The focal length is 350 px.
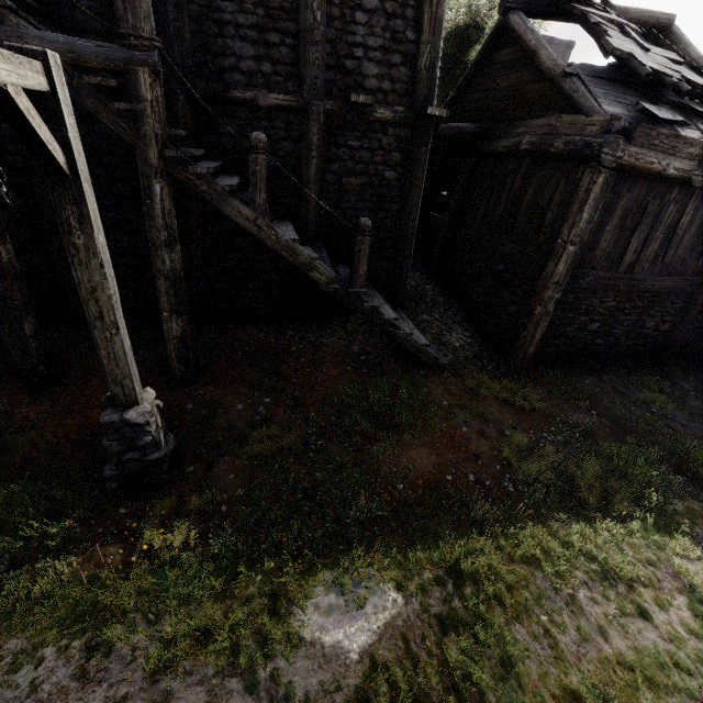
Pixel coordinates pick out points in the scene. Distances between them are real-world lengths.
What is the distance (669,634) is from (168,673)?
5402 mm

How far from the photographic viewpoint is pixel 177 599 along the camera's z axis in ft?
12.4

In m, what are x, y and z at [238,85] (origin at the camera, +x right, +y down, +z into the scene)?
(-2.15, -5.10, 6.73)

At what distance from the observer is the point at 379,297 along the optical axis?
848 centimetres

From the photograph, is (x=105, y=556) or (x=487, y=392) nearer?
(x=105, y=556)

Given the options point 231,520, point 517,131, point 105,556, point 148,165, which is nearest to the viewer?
point 105,556

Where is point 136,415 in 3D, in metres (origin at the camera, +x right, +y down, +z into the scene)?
(-2.73, 0.82, 4.48)

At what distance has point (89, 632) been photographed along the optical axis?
3.42 meters

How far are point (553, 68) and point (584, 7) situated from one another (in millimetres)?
1547

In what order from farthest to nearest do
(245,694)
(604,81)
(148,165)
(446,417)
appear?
1. (604,81)
2. (446,417)
3. (148,165)
4. (245,694)

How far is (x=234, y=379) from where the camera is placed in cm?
723

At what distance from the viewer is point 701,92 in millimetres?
8133

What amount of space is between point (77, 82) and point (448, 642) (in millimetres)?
8099

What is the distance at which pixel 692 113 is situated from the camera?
7.98 meters

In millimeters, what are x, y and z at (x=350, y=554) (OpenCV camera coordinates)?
(-7, 2511, 4355)

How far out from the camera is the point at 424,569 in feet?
14.4

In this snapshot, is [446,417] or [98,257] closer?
[98,257]

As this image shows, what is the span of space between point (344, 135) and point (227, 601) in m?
8.33

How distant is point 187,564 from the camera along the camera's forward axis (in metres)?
4.17

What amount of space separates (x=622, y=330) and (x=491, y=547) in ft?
25.5

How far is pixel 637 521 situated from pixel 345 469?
4470 mm

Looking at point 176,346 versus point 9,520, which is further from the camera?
point 176,346

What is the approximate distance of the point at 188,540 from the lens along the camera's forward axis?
429 cm
